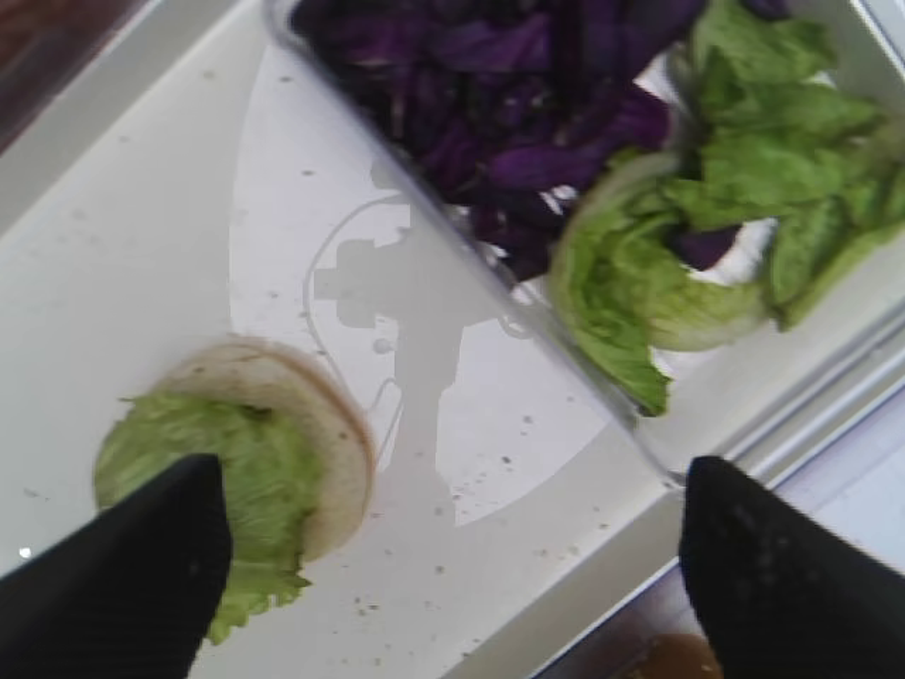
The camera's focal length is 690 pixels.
[request] If you want to line up with the lettuce at pixel (272, 467), is it a left or a right move?
[reply] I'm going with left.
[request] What's the along-axis gap between the gripper tips and the lettuce at pixel (272, 467)?
[reply] The lettuce at pixel (272, 467) is 3.7 inches ahead.
